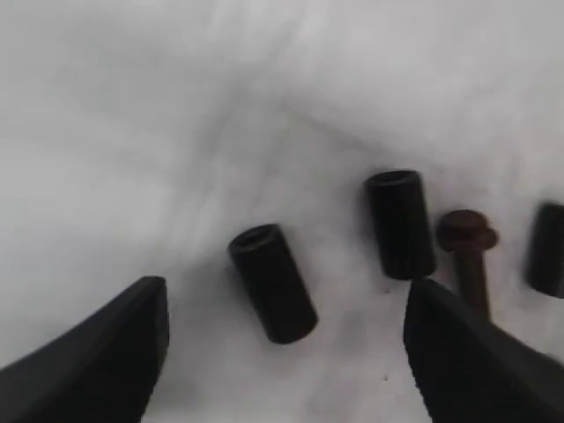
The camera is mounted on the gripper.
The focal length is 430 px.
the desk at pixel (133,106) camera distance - 12.7 cm
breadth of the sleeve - 1.8 cm
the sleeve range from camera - 12.9 cm
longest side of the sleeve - 3.7 cm
